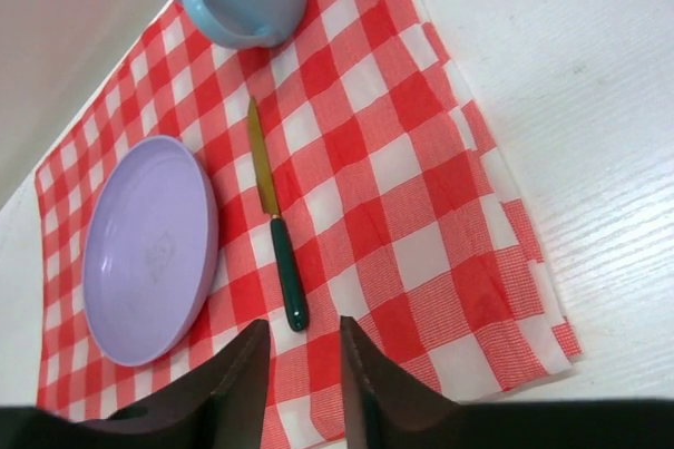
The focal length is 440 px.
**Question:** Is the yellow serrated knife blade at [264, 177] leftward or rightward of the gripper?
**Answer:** Left

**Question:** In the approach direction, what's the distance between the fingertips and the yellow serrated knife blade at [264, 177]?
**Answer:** 18.0 cm

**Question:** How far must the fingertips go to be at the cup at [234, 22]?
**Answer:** 24.4 cm

